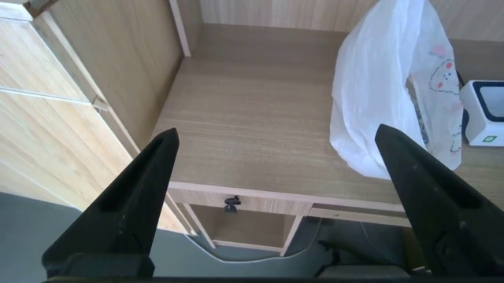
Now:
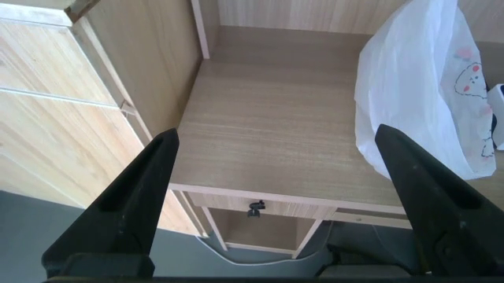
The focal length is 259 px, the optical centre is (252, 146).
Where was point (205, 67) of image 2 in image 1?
[186, 64]
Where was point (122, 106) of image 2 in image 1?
[94, 102]
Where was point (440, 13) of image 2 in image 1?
[407, 10]
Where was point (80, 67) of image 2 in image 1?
[48, 63]
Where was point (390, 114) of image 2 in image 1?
[360, 110]
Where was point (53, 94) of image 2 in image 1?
[25, 90]
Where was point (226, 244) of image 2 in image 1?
[213, 241]
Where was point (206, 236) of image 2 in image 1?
[195, 234]
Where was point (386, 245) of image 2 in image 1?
[373, 242]
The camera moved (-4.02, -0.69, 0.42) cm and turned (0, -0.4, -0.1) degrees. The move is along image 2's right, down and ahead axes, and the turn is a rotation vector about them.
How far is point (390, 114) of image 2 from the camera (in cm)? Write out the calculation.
Match in image 1: (360, 110)
Lens distortion: small
With the camera's turn undone = (360, 110) rotated by (0, 0.4, 0.1) degrees = (362, 110)
Shift in x = 362 - 390 = -28 px
Pixels from centre = 362 - 252 = 110 px
Depth = (focal length * move right - pixels from centre * move ahead) / shift = (259 * (-4.02) - 110 * 0.42) / (-28) = (-1041.18 - 46.2) / (-28) = -1087.38 / (-28) = 38.8 cm
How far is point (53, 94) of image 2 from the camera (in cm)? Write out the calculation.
Match in image 1: (25, 90)
Lens distortion: small
With the camera's turn undone = (25, 90) rotated by (0, 0.4, 0.1) degrees = (28, 90)
Shift in x = 28 - 53 = -25 px
Pixels from centre = 28 - 252 = -224 px
Depth = (focal length * move right - pixels from centre * move ahead) / shift = (259 * (-4.02) - (-224) * 0.42) / (-25) = (-1041.18 - (-94.08)) / (-25) = -947.1 / (-25) = 37.9 cm
